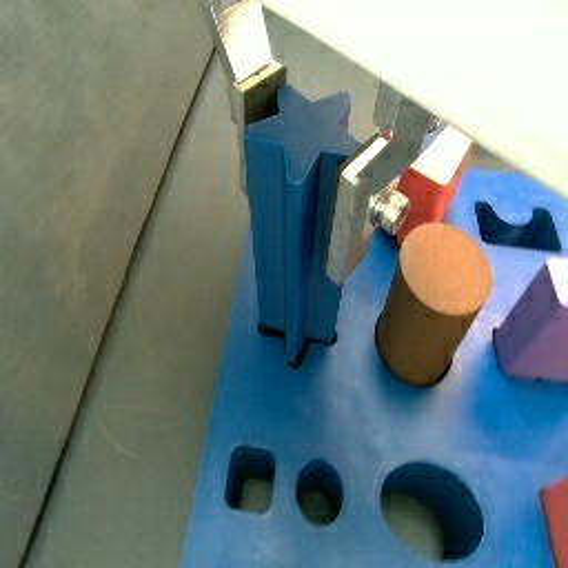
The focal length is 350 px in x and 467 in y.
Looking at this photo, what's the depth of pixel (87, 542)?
Roughly 8.0 inches.

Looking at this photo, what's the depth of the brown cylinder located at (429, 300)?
Roughly 5.9 inches.

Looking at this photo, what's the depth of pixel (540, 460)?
Roughly 6.6 inches.

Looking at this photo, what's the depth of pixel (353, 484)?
Roughly 6.5 inches.

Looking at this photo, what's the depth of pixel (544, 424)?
Roughly 6.9 inches.

